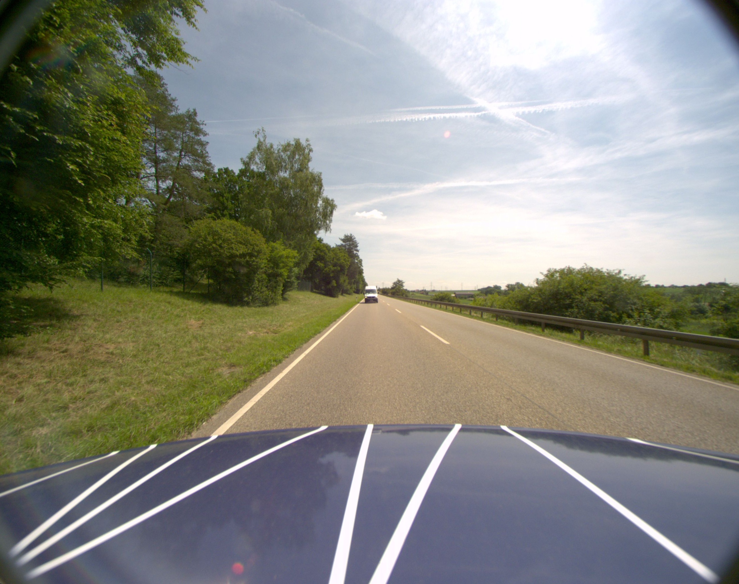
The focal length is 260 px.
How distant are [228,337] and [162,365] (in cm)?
346

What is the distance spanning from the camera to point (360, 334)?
10.3 meters

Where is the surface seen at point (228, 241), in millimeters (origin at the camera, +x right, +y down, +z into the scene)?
(-9044, -3408, 16439)

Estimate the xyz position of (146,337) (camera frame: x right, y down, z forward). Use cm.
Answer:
(-734, 139, 847)

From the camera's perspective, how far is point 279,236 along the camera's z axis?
82.7 ft

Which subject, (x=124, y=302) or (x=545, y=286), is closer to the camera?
(x=124, y=302)

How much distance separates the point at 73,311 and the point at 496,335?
49.3 ft

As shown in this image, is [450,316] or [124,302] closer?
[124,302]

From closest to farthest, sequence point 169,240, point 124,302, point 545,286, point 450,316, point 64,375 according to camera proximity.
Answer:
point 64,375
point 124,302
point 545,286
point 450,316
point 169,240

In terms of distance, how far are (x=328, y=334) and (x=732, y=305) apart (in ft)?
38.1

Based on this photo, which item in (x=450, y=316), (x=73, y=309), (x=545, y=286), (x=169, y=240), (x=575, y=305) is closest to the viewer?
(x=73, y=309)

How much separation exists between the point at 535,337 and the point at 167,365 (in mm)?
11952

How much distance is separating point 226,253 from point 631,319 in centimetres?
2193

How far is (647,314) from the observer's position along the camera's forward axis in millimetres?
10263

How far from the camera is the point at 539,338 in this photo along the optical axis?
9757 millimetres

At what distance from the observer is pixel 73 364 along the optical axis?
573 centimetres

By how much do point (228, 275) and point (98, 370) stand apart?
14.1 m

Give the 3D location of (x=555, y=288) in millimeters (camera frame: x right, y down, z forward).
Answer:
(9220, -304, 12989)

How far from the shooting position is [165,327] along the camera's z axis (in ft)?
31.8

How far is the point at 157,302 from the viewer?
12617mm

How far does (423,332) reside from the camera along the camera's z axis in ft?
33.6

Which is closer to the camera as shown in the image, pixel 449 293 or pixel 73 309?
pixel 73 309

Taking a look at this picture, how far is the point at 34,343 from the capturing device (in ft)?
20.5
